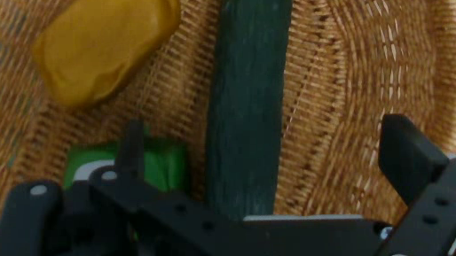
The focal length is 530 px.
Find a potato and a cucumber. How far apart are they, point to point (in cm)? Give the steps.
Potato: at (106, 36), depth ≈ 28.9 cm
Cucumber: at (247, 73), depth ≈ 27.9 cm
Difference across the image ≈ 7.7 cm
Depth difference = 28.9 - 27.9 = 1.0 cm
Total distance = sqrt(difference across the image^2 + depth difference^2) = sqrt(7.7^2 + 1.0^2) = 7.8 cm
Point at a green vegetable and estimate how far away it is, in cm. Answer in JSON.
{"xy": [154, 166], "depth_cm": 26.7}
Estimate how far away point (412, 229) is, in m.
0.10
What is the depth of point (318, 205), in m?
0.30
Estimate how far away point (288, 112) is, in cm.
31.3
